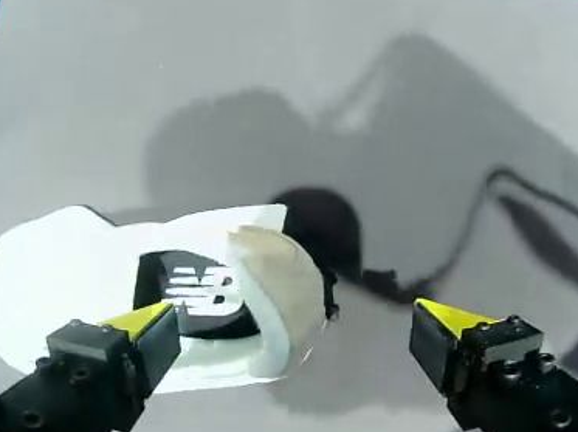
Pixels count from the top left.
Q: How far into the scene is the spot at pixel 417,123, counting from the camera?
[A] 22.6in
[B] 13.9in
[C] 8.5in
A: C
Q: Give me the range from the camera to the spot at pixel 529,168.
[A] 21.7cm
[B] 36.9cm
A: A
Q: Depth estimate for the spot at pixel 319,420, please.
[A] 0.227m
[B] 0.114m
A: A
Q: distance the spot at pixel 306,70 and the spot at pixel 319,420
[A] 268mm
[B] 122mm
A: A
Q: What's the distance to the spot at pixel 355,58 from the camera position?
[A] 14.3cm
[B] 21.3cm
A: B
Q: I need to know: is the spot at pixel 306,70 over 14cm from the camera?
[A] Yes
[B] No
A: A
